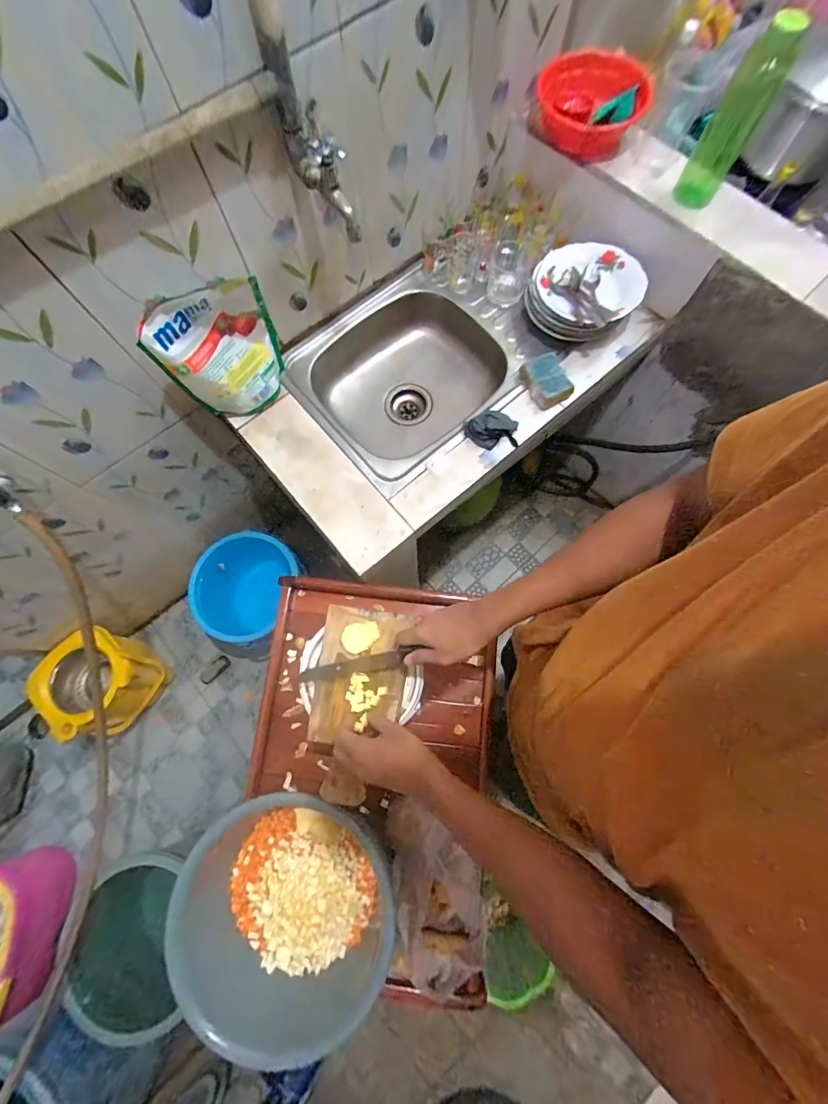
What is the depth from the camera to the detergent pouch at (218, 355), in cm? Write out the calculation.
Opposite edges: (137, 344), (279, 344)
Physical size across the view ≈ 25.1 cm
Size in pixels = 279 − 137 = 142 px
Focal length ≈ 420 px
Distance = focal length × physical size / size in pixels = 420 × 25.1 / 142 = 74.2 cm
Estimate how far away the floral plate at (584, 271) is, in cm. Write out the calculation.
Opposite edges: (532, 279), (648, 279)
Physical size across the view ≈ 23.7 cm
Size in pixels = 648 − 532 = 116 px
Distance = focal length × physical size / size in pixels = 420 × 23.7 / 116 = 85.8 cm
